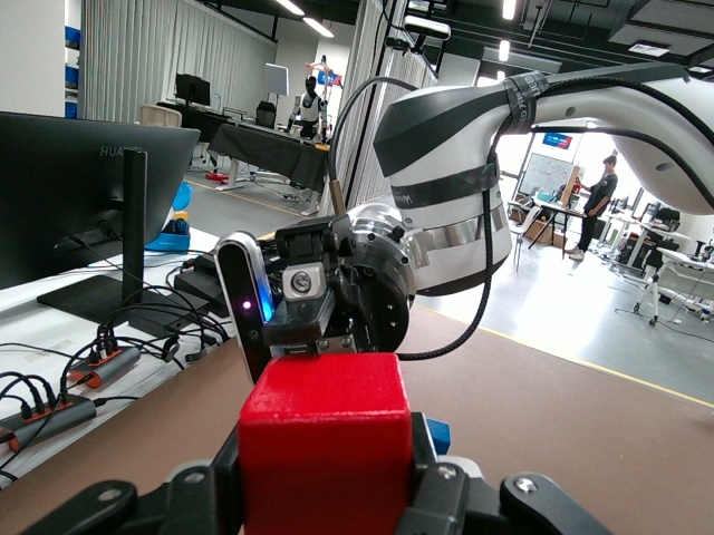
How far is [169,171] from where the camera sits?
105.5 cm

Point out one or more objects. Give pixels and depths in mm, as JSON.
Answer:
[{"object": "red block", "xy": [325, 436], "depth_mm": 122}]

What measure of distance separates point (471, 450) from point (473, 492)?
732mm

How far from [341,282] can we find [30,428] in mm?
592

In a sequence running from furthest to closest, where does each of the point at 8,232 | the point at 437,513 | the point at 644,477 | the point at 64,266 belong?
the point at 64,266
the point at 644,477
the point at 8,232
the point at 437,513

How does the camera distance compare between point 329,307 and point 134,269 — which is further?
point 134,269

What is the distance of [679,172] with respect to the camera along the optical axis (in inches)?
14.34

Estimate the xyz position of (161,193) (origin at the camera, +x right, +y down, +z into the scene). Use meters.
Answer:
(-0.500, -0.198, 1.079)

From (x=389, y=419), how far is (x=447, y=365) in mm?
984

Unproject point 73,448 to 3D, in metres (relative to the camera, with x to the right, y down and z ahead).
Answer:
(-0.390, 0.239, 0.581)

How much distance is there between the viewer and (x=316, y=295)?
0.642ft

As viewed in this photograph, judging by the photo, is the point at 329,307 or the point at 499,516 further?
the point at 329,307

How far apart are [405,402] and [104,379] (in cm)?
73.0

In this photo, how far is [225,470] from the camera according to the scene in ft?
0.405

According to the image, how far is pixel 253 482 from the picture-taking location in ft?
0.400

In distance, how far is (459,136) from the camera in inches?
13.19

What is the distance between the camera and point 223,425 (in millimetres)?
688

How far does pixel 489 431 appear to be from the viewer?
0.839m
